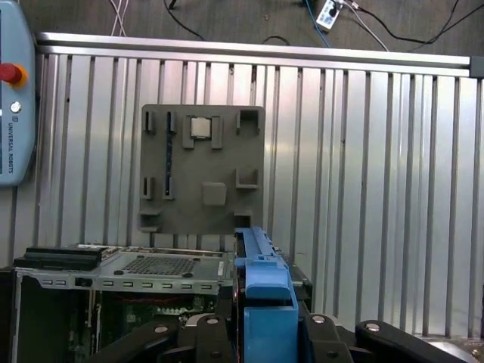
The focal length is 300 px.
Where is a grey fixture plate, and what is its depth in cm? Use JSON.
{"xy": [203, 171], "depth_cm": 50.4}
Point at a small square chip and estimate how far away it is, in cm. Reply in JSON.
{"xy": [200, 127], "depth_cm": 49.8}
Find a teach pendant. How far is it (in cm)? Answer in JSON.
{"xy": [12, 98], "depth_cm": 47.3}
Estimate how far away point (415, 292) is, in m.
0.516
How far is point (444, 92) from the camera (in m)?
0.524
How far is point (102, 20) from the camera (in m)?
1.367
